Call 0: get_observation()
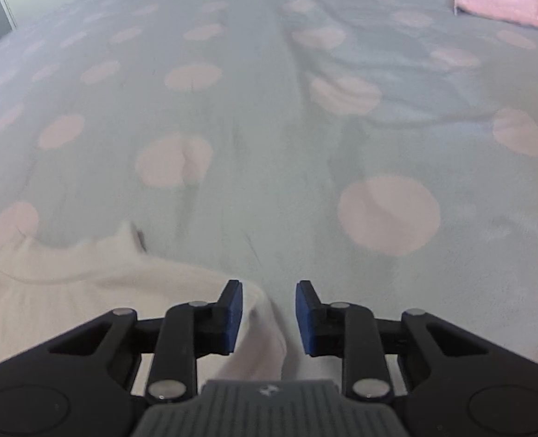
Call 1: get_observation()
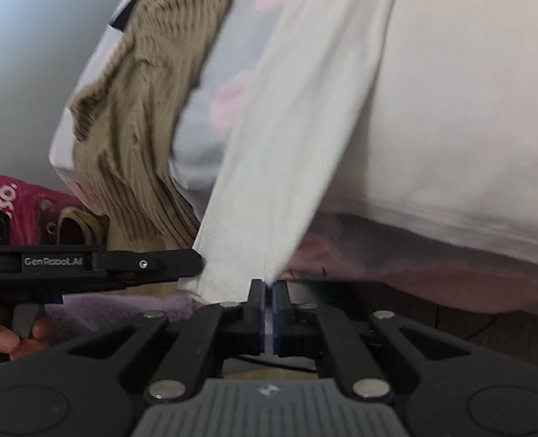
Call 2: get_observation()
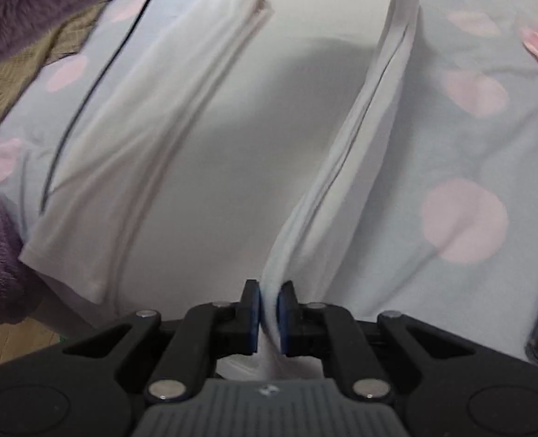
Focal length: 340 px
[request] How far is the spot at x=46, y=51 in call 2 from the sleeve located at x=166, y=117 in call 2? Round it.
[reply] ~32cm
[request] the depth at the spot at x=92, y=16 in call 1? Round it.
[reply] ~138cm
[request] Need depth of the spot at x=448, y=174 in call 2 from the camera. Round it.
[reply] ~25cm
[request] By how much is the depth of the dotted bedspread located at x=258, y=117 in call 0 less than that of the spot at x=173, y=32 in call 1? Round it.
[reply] 8cm
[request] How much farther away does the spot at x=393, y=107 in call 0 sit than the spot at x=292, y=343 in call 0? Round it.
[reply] ~13cm
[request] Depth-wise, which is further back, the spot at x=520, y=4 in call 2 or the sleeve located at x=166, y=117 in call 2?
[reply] the spot at x=520, y=4 in call 2
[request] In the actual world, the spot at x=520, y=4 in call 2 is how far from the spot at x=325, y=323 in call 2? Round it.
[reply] ~62cm
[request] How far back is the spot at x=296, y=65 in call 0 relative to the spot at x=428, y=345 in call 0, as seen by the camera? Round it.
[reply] ~30cm
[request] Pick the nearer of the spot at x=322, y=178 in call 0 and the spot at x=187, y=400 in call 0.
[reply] the spot at x=187, y=400 in call 0
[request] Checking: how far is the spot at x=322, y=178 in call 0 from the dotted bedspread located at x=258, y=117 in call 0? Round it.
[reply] ~10cm
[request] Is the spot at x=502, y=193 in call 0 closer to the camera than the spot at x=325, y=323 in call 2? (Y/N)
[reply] N
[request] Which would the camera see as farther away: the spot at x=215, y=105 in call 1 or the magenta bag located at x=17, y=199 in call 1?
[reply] the magenta bag located at x=17, y=199 in call 1
